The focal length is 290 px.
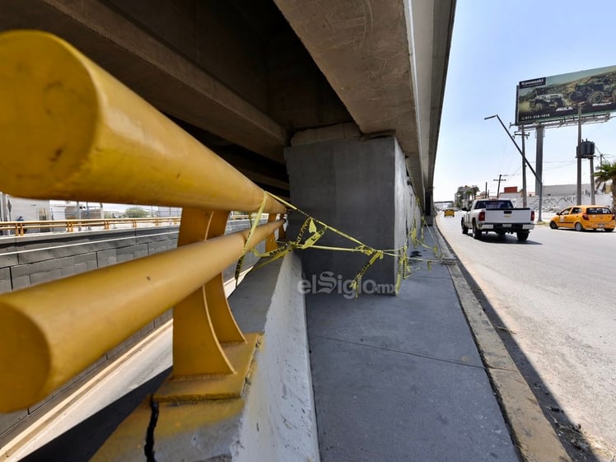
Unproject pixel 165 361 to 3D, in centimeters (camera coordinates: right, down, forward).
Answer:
(-242, 219, 477)

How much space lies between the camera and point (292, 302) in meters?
3.19

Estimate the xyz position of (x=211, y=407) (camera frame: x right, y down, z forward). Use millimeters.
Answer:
(-397, 719, 1163)

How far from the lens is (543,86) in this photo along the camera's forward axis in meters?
49.6

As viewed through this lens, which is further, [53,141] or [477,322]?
[477,322]

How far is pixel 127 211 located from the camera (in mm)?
49950

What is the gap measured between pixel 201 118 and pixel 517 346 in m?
4.81

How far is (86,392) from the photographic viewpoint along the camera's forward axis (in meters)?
5.39

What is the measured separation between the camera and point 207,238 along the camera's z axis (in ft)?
4.89

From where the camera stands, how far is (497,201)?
16.4m

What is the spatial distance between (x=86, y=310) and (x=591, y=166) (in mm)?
47293

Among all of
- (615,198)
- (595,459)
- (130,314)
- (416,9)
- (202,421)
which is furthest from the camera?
(615,198)

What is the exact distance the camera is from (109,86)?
48 centimetres

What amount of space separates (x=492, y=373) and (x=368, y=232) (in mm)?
2520

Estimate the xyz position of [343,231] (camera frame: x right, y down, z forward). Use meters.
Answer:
(0.57, 0.01, 4.84)

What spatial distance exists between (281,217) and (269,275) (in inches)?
86.0

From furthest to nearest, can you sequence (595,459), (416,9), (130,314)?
1. (416,9)
2. (595,459)
3. (130,314)

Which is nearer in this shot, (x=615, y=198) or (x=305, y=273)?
(x=305, y=273)

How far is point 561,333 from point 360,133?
12.7 ft

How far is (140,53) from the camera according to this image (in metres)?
2.32

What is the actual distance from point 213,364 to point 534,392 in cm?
294

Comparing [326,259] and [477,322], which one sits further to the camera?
[326,259]

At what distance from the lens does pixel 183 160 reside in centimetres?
71
